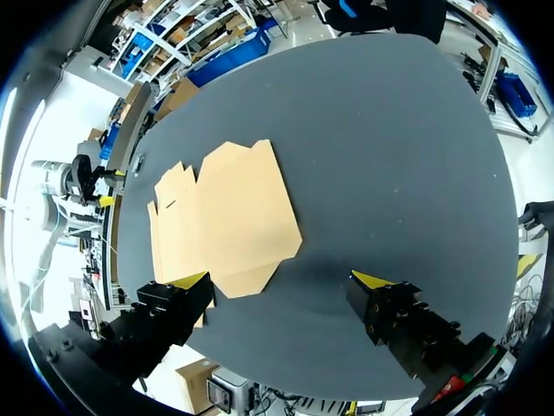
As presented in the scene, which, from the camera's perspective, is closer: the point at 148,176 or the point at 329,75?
the point at 329,75

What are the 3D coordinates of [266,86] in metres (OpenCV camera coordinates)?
(-0.024, -0.258, 0.336)

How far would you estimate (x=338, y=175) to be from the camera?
0.231 meters

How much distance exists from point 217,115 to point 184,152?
124 millimetres

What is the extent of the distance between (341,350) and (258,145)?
1.094 feet

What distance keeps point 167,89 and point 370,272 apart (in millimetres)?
3126

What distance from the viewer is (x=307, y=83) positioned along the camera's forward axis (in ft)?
0.950

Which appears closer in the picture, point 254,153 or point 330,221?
point 330,221

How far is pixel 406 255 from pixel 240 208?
9.55 inches

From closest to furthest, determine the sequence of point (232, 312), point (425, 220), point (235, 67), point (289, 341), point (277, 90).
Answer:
point (425, 220) < point (289, 341) < point (232, 312) < point (277, 90) < point (235, 67)

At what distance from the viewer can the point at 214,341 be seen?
0.869 ft

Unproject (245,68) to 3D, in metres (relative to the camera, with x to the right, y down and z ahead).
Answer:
(-0.086, -0.374, 0.396)

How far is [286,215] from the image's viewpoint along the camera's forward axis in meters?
0.251

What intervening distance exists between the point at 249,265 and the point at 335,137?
0.727 feet

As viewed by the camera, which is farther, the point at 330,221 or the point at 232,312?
the point at 232,312

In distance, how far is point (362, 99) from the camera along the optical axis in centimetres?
23.5

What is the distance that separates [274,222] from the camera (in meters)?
0.258

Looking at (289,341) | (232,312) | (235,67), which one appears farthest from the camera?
(235,67)

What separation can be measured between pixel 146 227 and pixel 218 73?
2.284m

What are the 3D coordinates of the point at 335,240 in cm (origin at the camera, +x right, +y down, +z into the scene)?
(7.1, 4.0, 21.6)

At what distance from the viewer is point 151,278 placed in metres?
0.395

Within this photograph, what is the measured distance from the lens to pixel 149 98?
64.19 inches

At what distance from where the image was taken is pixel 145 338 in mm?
40
